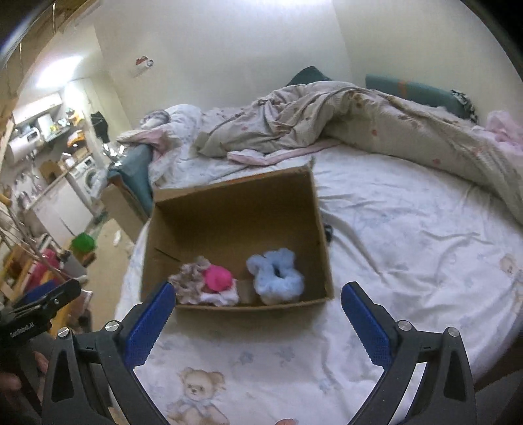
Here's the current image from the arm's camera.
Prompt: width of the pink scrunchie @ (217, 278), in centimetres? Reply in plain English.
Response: The pink scrunchie @ (217, 278) measures 5.0 centimetres across.

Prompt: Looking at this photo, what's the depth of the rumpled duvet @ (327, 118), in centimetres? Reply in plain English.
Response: From the lens, the rumpled duvet @ (327, 118) is about 60.9 centimetres away.

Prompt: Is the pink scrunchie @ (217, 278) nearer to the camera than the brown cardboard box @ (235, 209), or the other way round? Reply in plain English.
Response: Between the brown cardboard box @ (235, 209) and the pink scrunchie @ (217, 278), the one that comes first in depth is the pink scrunchie.

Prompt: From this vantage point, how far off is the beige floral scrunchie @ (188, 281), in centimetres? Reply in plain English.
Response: The distance from the camera to the beige floral scrunchie @ (188, 281) is 31.6 centimetres.

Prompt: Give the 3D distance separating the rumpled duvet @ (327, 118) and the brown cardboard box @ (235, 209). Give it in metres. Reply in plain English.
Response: Measured point to point, the rumpled duvet @ (327, 118) and the brown cardboard box @ (235, 209) are 0.510 metres apart.

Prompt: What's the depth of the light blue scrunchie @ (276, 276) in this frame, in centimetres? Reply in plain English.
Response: The distance from the camera to the light blue scrunchie @ (276, 276) is 29.6 centimetres.

